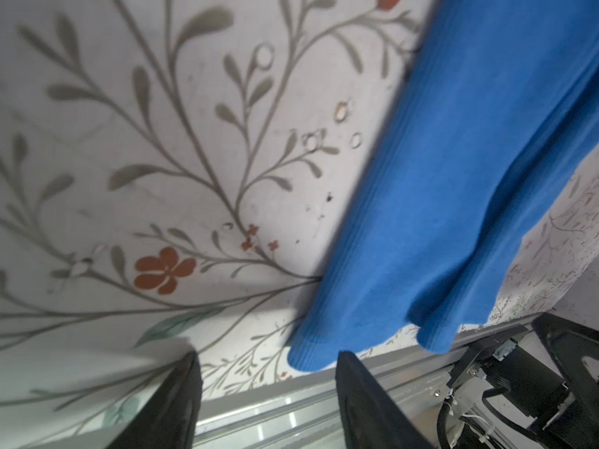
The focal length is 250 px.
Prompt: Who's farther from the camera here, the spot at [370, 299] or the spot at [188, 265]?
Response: the spot at [370, 299]

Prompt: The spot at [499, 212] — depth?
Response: 14.1 centimetres

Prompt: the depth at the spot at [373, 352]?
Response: 18.3 centimetres

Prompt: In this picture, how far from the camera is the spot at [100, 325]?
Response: 6.7 centimetres

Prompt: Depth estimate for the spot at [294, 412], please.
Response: 16.1 centimetres

